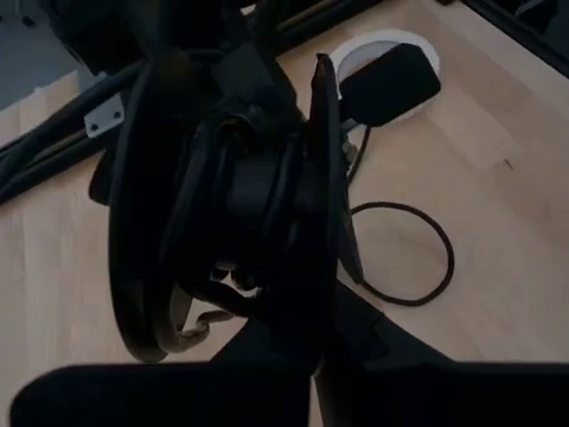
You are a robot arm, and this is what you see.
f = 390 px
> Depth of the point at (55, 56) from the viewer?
2076 mm.
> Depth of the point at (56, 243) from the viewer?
404 mm.
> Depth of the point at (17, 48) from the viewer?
2228 mm.
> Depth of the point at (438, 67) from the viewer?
364 mm.
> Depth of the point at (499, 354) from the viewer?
261 mm.
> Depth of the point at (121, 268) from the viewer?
82 mm.
